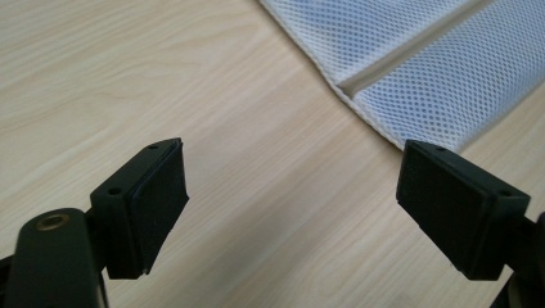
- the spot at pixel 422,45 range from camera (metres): 0.218
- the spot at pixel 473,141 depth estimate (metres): 0.202
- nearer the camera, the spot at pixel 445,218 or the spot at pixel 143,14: spot at pixel 445,218
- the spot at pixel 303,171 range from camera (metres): 0.179
